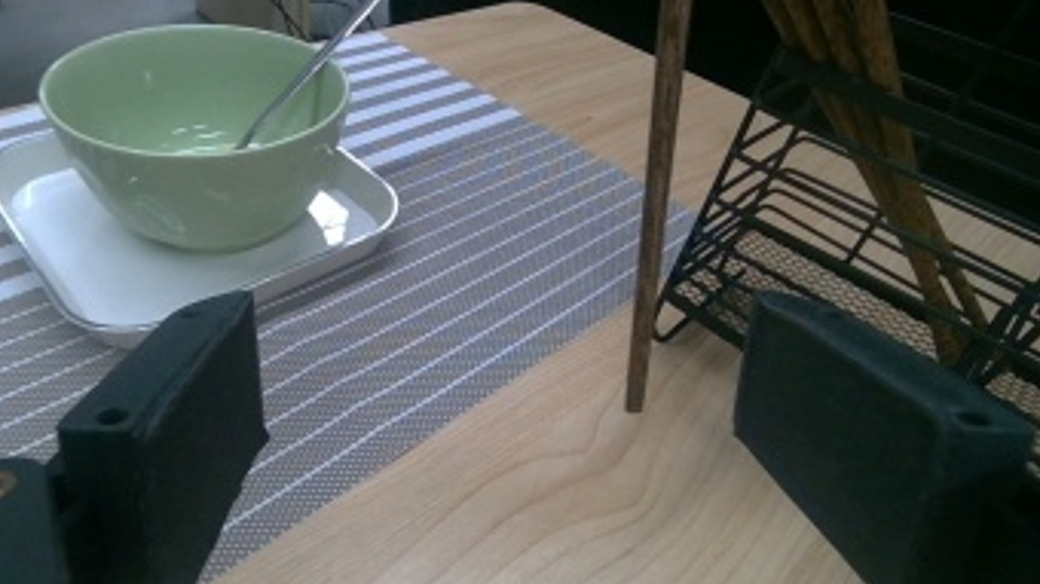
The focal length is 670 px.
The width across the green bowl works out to 101 mm.
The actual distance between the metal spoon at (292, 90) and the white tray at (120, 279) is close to 113 mm.
